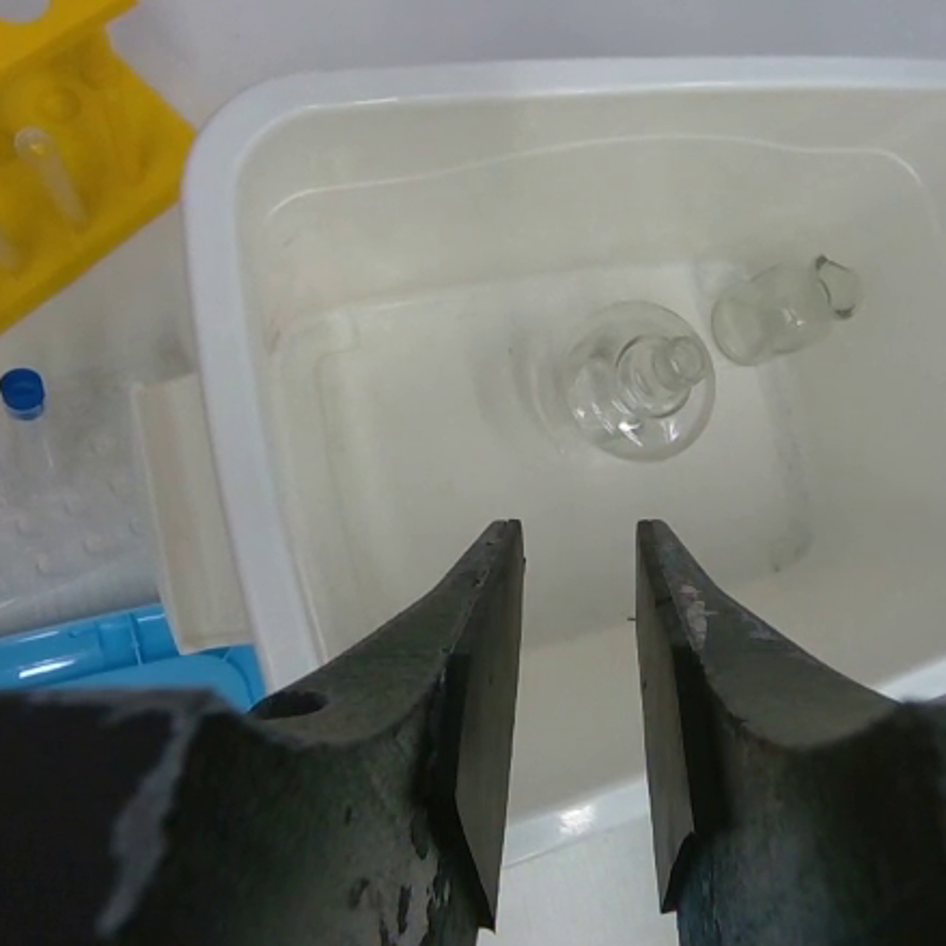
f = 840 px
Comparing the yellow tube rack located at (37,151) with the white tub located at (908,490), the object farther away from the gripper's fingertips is the white tub.
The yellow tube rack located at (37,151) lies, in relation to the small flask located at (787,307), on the left side of it in the image.
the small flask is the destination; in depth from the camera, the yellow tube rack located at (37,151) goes farther
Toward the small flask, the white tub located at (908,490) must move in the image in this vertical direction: up.
